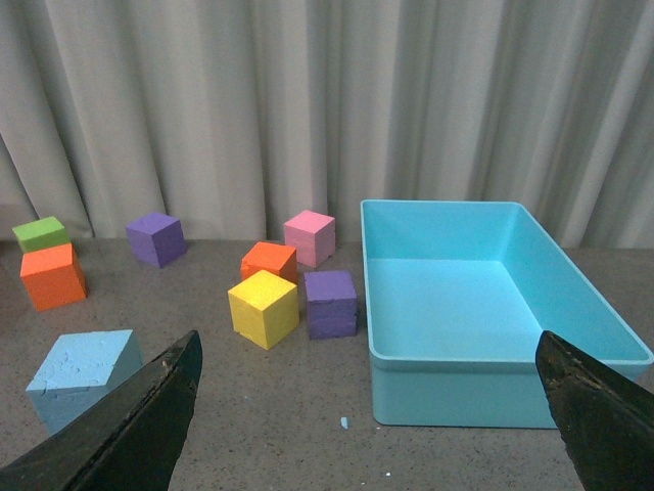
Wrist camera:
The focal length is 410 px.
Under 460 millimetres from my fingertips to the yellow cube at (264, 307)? Yep
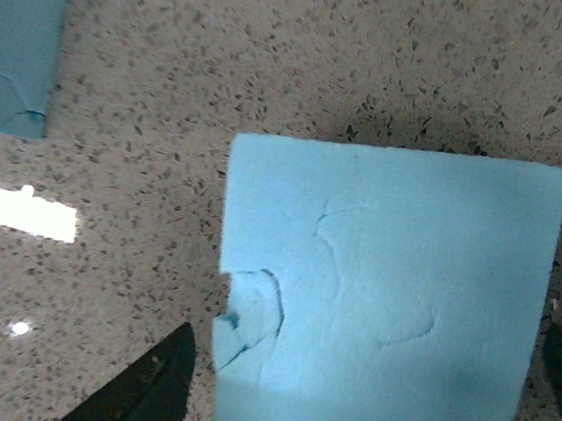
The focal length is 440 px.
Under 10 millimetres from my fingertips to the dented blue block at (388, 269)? Nope
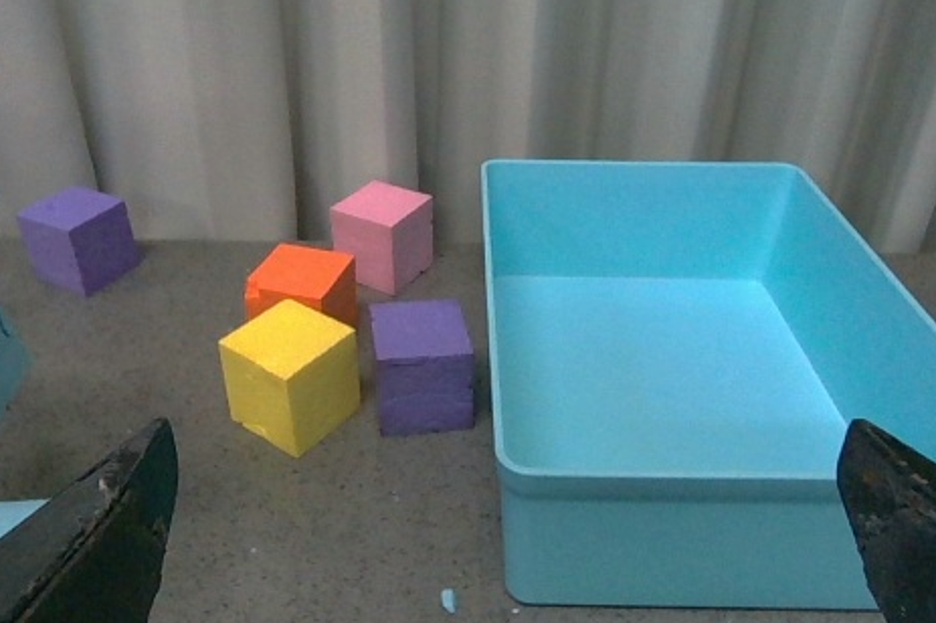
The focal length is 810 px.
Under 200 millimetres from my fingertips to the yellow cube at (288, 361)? Nope
